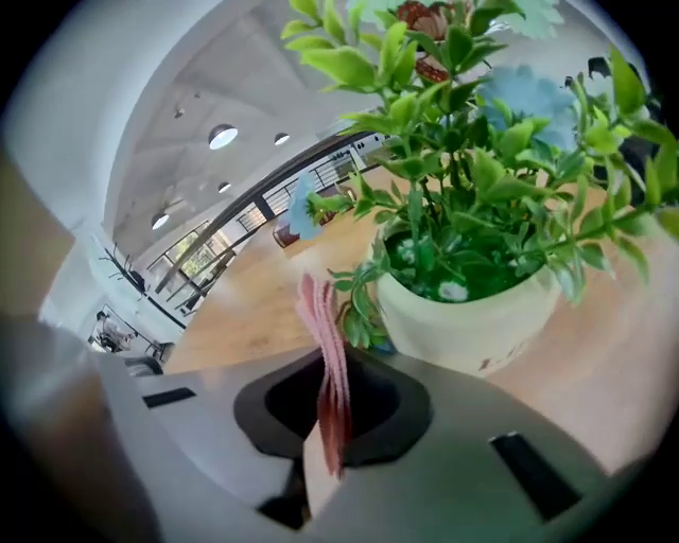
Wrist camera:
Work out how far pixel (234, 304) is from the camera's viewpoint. The camera sees pixel (234, 304) at a depth of 293 mm.
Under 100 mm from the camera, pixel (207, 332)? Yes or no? No
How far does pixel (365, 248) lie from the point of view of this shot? The depth of pixel (365, 248) is 234 mm.
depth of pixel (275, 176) The estimated depth of pixel (275, 176) from the camera is 774 mm.
